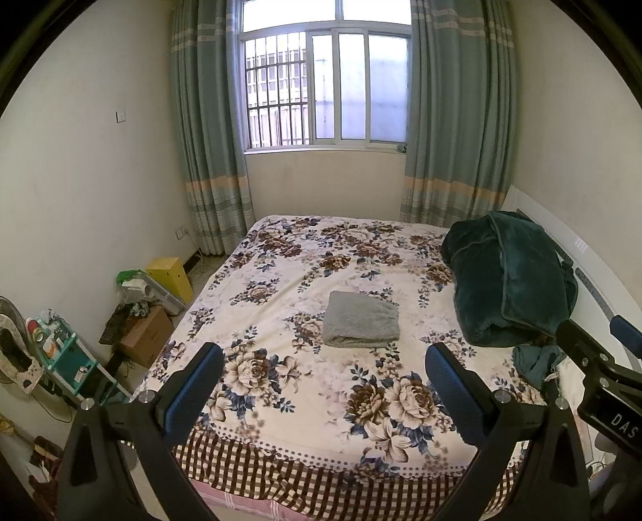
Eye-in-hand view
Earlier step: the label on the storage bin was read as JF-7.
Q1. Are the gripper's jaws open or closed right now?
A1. The jaws are open, spread apart with a gap between them.

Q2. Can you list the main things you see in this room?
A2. Bed, floral sheet, folded grey cloth, dark green blanket, curtains, window, cardboard box, yellow box, teal shelf, grippers

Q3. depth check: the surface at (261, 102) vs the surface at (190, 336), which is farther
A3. the surface at (261, 102)

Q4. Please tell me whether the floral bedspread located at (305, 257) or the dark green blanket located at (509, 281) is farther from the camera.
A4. the floral bedspread

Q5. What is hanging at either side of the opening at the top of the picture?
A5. Those are grey-green curtains with pale and orange stripes.

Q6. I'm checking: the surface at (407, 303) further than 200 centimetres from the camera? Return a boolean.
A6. false

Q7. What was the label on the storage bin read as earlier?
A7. The storage bin's label was read as JF-7.

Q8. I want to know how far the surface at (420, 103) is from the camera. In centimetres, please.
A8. 143 centimetres

